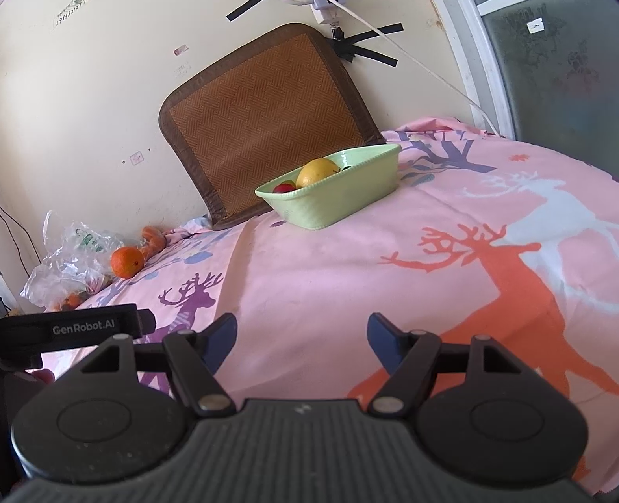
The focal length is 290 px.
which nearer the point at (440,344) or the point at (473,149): the point at (440,344)
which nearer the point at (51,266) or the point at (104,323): the point at (104,323)
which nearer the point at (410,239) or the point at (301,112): the point at (410,239)
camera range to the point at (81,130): 513 millimeters
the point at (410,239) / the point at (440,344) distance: 164 millimeters
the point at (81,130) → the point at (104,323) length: 681 millimeters
